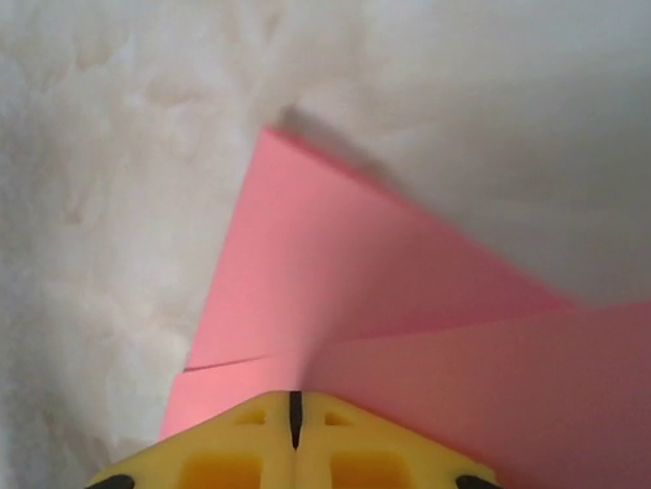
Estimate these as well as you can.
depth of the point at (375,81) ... 0.081 m
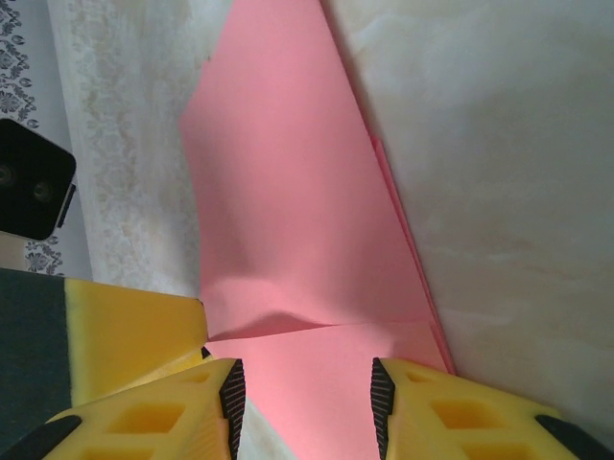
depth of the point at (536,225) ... 0.066 m
